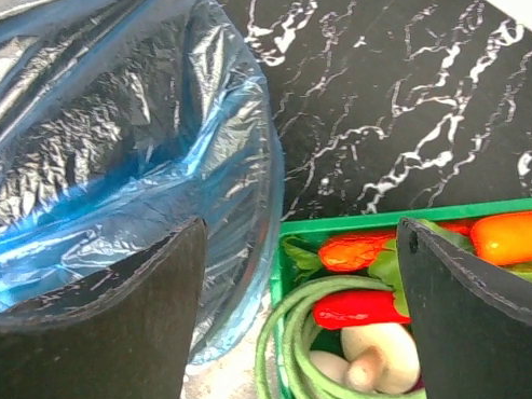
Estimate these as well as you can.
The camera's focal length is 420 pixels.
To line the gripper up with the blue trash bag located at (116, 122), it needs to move 8.2 centimetres left.
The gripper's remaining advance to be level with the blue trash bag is 5.4 centimetres.
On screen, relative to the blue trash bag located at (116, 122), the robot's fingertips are lower.
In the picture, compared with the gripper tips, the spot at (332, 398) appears lower.
